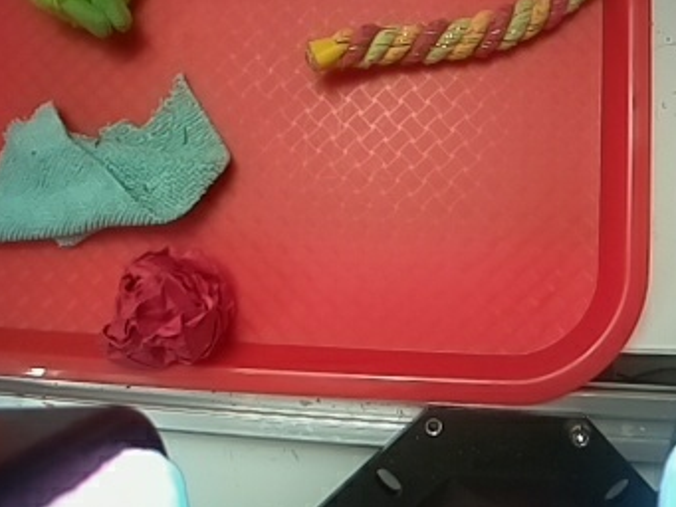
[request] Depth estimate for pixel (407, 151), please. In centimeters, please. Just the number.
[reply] 28.9
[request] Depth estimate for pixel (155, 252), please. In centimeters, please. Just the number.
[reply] 27.2
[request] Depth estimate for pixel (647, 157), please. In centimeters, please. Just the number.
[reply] 26.8
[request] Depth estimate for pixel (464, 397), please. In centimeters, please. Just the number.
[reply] 27.4
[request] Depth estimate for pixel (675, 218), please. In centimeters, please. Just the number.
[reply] 28.2
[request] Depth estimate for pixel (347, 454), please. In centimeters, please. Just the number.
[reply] 29.1
